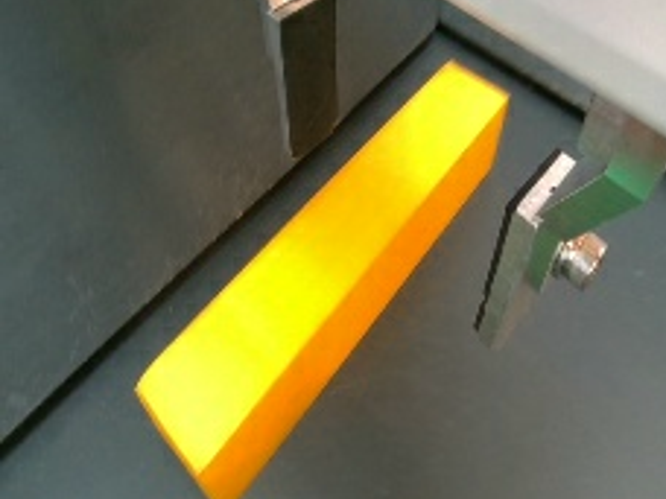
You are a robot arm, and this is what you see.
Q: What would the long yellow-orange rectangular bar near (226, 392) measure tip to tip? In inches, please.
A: 7.8 in.
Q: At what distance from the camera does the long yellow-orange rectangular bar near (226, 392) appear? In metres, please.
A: 0.158 m.
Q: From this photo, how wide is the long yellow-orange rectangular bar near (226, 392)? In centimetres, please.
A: 5.4 cm.
